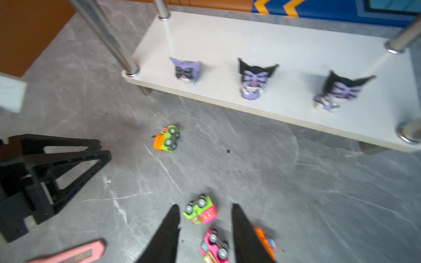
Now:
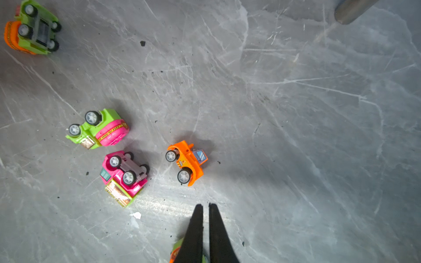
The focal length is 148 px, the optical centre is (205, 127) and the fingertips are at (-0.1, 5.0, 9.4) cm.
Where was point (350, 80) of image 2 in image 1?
[383, 197]
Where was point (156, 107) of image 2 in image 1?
[235, 196]
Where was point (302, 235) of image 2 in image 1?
out of view
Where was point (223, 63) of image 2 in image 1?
[282, 171]
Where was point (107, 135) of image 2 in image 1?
[210, 216]
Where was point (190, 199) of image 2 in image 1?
out of view
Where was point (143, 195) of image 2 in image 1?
out of view
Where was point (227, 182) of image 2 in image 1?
out of view
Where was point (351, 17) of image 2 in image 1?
[373, 152]
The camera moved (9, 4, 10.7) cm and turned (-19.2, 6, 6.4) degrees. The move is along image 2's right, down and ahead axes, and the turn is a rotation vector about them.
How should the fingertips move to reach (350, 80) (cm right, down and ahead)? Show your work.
In image 1: (383, 197)
Lens distortion: small, but non-square pixels can throw off triangulation
Depth by eye ≈ 17.8 cm
Right of the camera ≈ 17.6 cm
Down from the camera ≈ -5.3 cm
Offset = (right, down, depth) - fingertips = (17.6, -5.3, 17.8) - (-0.1, 5.0, 9.4) = (17.7, -10.3, 8.4) cm
Is that point where the fingertips would close? no
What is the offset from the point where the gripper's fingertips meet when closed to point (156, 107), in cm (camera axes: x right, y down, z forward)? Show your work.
In image 1: (235, 196)
Lens distortion: small
With the camera's turn undone = (235, 196) rotated by (19.2, -6, -6.4) degrees = (221, 139)
Shift in x = 221 - 156 = 65 px
Pixels from centre = 221 - 205 = 16 px
Depth = (focal length · move right - pixels from centre · move ahead) / shift = (148 · 9 - 16 · 10.7) / 65 = (1332 - 171.2) / 65 = 1160.8 / 65 = 17.9 cm
Right of the camera ≈ -5.9 cm
Down from the camera ≈ -2.2 cm
Offset = (right, down, depth) - fingertips = (-5.9, -2.2, 17.9) - (-0.1, 5.0, 9.4) = (-5.8, -7.2, 8.5) cm
Is that point where the fingertips would close? no
